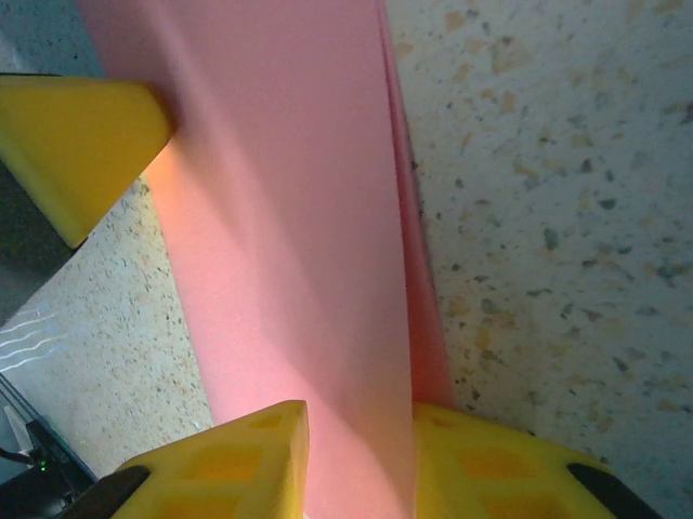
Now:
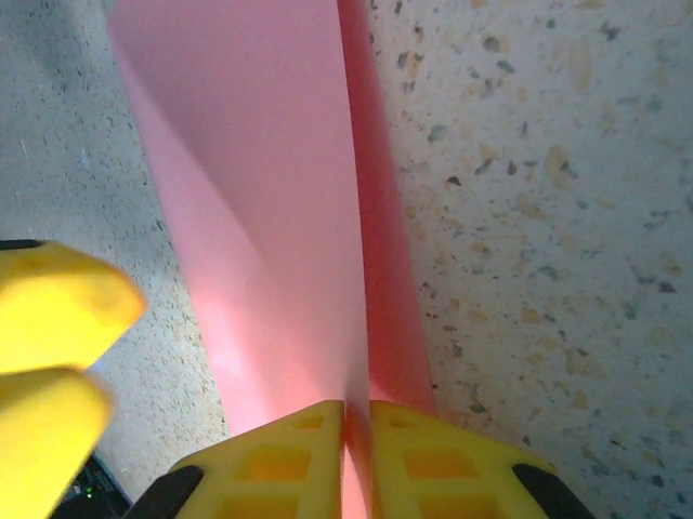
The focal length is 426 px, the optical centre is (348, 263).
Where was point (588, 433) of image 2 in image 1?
[518, 140]
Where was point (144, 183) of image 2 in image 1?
[75, 57]
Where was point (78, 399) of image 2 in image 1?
moved
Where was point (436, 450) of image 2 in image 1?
moved
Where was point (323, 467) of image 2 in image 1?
on the gripper
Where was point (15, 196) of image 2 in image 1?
out of view
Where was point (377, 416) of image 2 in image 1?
on the gripper
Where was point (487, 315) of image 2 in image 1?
[412, 42]
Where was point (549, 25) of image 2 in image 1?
out of view
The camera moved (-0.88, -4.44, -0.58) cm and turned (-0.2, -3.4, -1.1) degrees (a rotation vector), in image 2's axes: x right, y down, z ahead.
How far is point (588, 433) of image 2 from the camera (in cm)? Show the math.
Same point in image 1: (518, 140)
Lens distortion: small
Without the rotation = (518, 140) rotated by (0.2, 3.4, 1.1) degrees = (551, 139)
Parallax in y = 139 - 433 = -294 px
Pixels from centre = 139 - 263 = -124 px
Depth = (focal length · move down - pixels from centre · move ahead) / parallax = (426 · (-4.44) - (-124) · (-0.58)) / (-294) = (-1891.44 - 71.92) / (-294) = -1963.36 / (-294) = 6.7 cm
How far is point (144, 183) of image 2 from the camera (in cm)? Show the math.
Same point in image 1: (75, 57)
Lens distortion: small
Without the rotation = (75, 57) rotated by (0.2, 3.4, 1.1) degrees = (113, 58)
Parallax in y = 58 - 183 = -125 px
Pixels from centre = 58 - 263 = -205 px
Depth = (focal length · move down - pixels from centre · move ahead) / parallax = (426 · (-4.44) - (-205) · (-0.58)) / (-125) = (-1891.44 - 118.9) / (-125) = -2010.34 / (-125) = 16.1 cm
